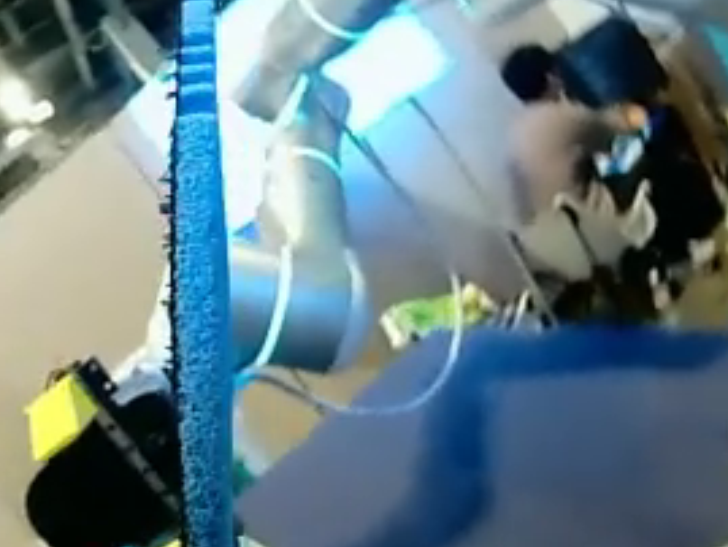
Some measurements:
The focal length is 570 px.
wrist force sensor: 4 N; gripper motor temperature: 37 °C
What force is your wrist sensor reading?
My wrist force sensor reads 4 N.
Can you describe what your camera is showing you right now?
I see a blurry, tilted view with a rough-textured blue strip running from top to bottom close to the camera. Behind it is a pale robot arm with a cable looping from it, lit by a bright bluish-white glow. There is also a black object with a yellow part at the lower left, and a cluttered area with dark items at the upper right.
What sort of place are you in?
A cluttered indoor workspace
What's the depth of the spot at pixel (480, 445) in this frame? A rough figure will do.
approximately 2 feet
Is it the point at (198, 280) or the spot at pixel (461, 255) that's farther from the camera?
the spot at pixel (461, 255)
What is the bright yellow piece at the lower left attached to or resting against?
It is on or against a black object.
